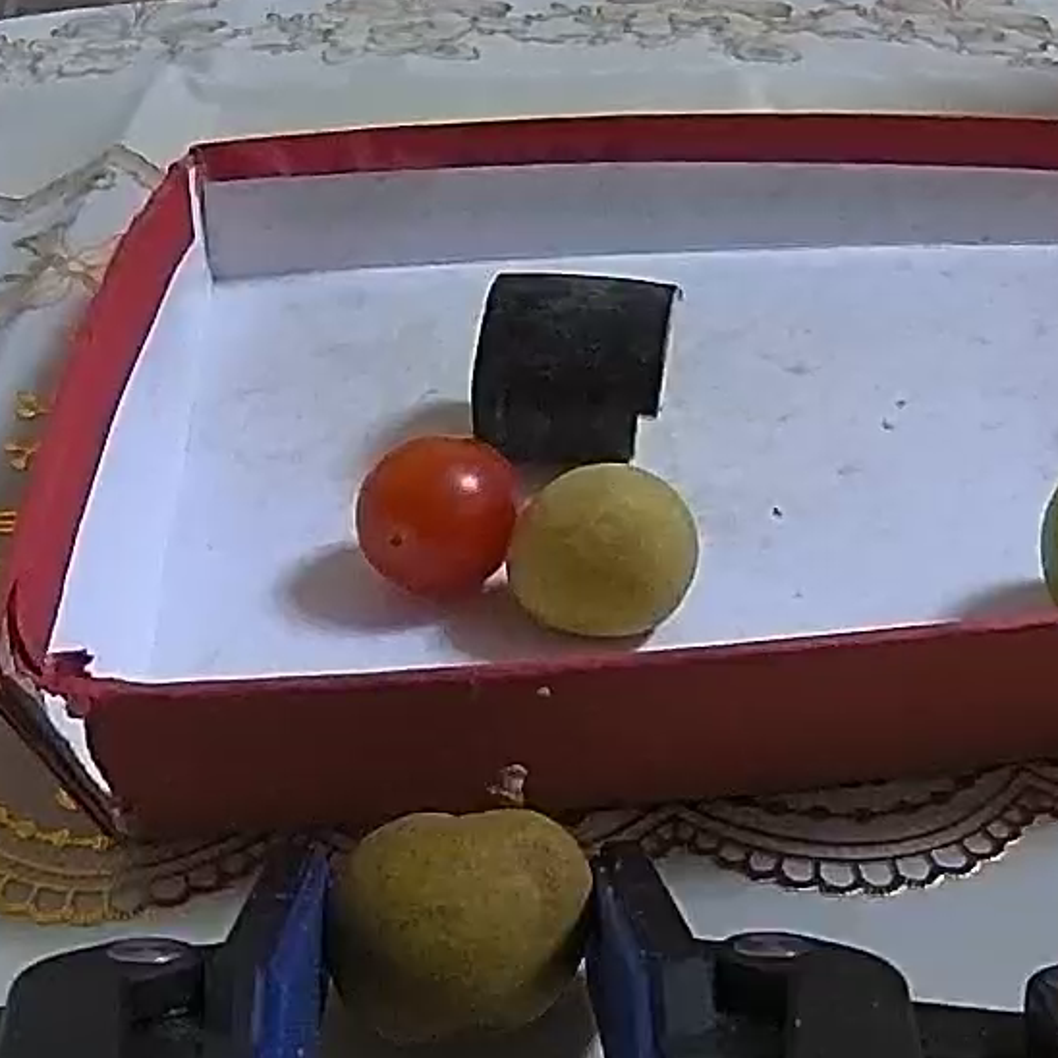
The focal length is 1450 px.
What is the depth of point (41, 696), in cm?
16.9
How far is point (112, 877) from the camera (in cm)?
18.6
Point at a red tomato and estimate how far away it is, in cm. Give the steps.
Pixel: (443, 501)
Opposite edges: (356, 516), (516, 516)
Span in pixels = 516 - 356 = 160 px
Physical span ≈ 2.5 cm
Depth = focal length * physical span / span in pixels = 1450 * 2.5 / 160 = 22.7 cm
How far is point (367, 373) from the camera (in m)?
0.300
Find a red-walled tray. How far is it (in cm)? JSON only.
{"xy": [914, 309], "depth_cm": 32.0}
